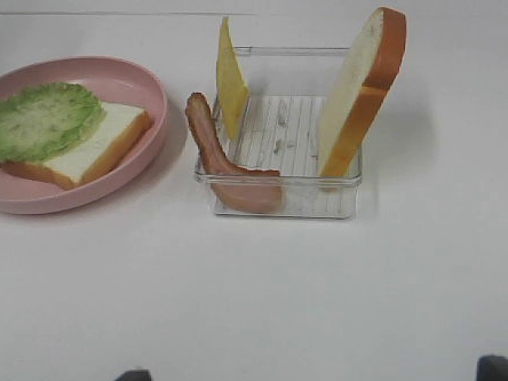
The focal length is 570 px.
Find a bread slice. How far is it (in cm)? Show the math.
Pixel: (89, 160)
Edges: (36, 179), (145, 112)
Span in the image = √((145 - 36)² + (179 - 112)²) = 128 px
True span ≈ 11.4 cm
Depth = focal length × true span / span in the image = 570 × 11.4 / 128 = 50.8 cm
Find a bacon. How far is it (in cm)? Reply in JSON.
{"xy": [254, 199], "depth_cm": 46.6}
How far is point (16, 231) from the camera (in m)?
0.479
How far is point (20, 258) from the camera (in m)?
0.460
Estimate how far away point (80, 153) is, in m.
0.500
